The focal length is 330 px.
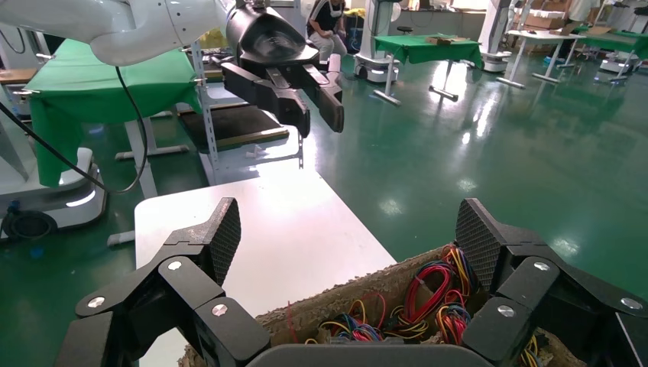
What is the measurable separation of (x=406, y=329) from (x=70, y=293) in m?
1.556

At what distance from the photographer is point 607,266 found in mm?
1652

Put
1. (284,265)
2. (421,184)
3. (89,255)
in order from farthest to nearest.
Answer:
(421,184) → (89,255) → (284,265)

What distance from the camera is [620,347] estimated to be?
7.7 centimetres

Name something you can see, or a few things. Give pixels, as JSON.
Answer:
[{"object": "wire bundles", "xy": [443, 299]}]

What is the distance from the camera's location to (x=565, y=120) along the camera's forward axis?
3.320 meters

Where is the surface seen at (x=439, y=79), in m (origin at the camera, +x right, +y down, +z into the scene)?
(1.503, -1.432, 4.428)

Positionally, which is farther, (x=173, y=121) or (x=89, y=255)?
(x=173, y=121)

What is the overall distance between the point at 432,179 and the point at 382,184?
1.198 ft

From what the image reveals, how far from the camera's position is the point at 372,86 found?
413.2 centimetres

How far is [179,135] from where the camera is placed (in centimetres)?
266.7

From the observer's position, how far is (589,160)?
2.589 meters

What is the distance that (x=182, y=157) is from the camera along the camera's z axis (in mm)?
2370

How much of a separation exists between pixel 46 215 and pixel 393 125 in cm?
256.5

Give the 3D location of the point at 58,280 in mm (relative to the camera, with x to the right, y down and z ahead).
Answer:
(-1182, 413, 1456)

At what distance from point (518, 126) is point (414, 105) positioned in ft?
3.364

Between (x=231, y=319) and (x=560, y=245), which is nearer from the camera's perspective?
(x=231, y=319)

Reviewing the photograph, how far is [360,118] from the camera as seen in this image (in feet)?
10.476
